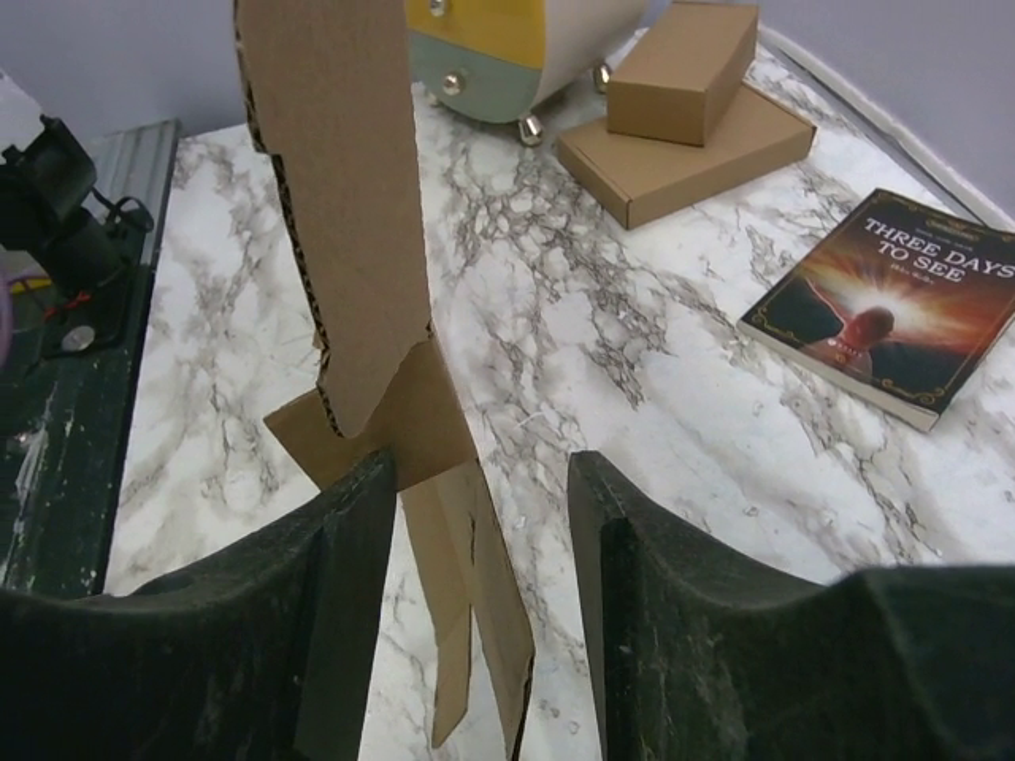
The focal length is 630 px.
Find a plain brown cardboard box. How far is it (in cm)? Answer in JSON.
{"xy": [674, 86], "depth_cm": 53.8}
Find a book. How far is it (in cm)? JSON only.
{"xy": [896, 305], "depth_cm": 45.6}
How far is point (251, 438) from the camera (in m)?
0.47
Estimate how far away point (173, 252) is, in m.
0.62
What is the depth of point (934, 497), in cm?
37.8
